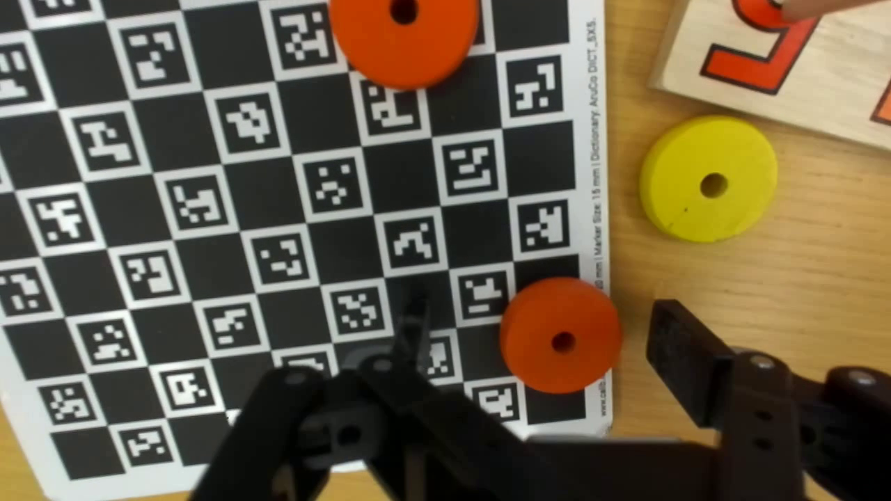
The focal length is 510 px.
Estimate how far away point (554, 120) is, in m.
0.14
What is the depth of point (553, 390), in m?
0.16
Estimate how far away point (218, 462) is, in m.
0.09
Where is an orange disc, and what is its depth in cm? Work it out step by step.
Pixel: (561, 332)
Opposite edges: (500, 335), (621, 335)
Span in the image = 621 - 500 = 121 px
True span ~ 3.6 cm
Depth = focal length * true span / span in the image = 510 * 3.6 / 121 = 15.2 cm
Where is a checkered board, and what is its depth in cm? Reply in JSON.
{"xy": [246, 195], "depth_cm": 14.8}
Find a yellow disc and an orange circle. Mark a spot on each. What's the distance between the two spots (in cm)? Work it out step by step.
Yellow disc: pixel (710, 164), depth ~ 14.3 cm
Orange circle: pixel (406, 54), depth ~ 12.8 cm
Difference across the image ~ 8.7 cm
Depth difference = 14.3 - 12.8 = 1.5 cm
Straight-line distance = sqrt(difference across the image**2 + depth difference**2) = sqrt(8.7**2 + 1.5**2) = 8.8 cm
